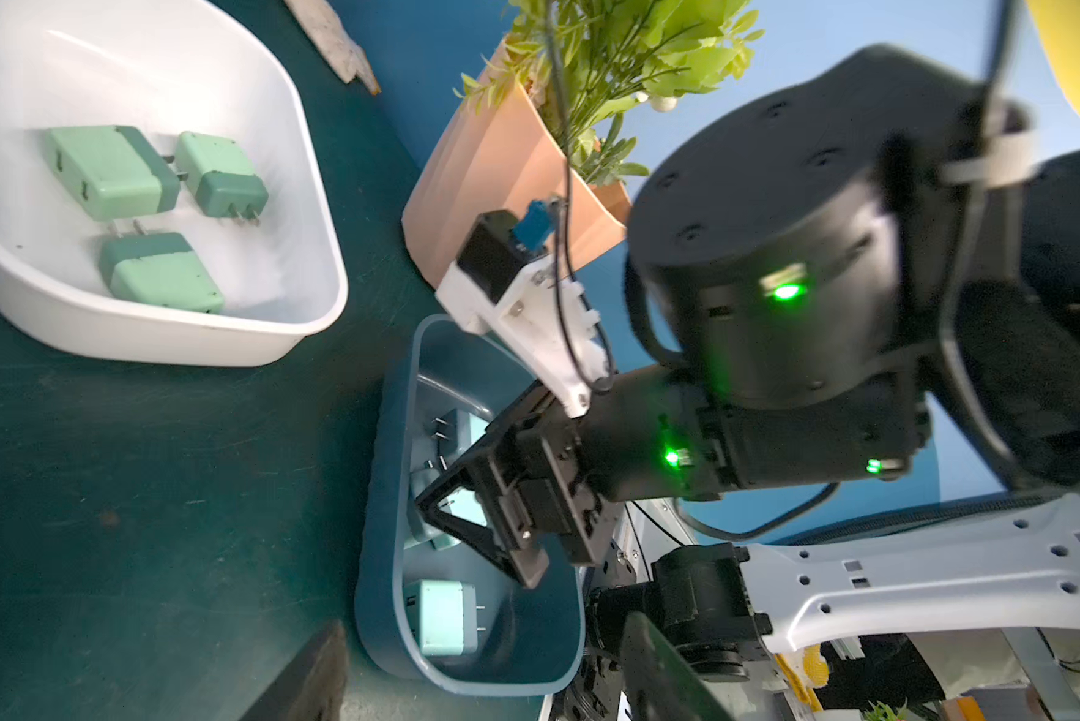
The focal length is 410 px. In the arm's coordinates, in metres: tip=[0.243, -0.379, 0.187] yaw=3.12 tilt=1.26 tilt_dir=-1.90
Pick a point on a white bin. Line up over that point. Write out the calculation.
White bin: pixel (160, 346)
Spot straight below the gripper: (236, 668)
Gap right in the picture ≈ -0.087 m
Gap up in the picture ≈ 0.115 m
Picture right, in the arm's axes = (cos(yaw), sin(yaw)) = (cos(3.12), sin(3.12)) = (-1.000, 0.022)
Picture up, in the arm's axes = (-sin(yaw), cos(yaw)) = (-0.022, -1.000)
Move = gap right × picture right + gap up × picture up = -0.087 × (-1.000, 0.022) + 0.115 × (-0.022, -1.000) = (0.084, -0.117) m
New position = tip + move = (0.243, -0.379) + (0.084, -0.117) = (0.327, -0.496) m
Length of the move = √(0.084² + (-0.117)²) = 0.144 m
Lined up to begin with (within 0.02 m)? 0.144 ≥ 0.02, so no
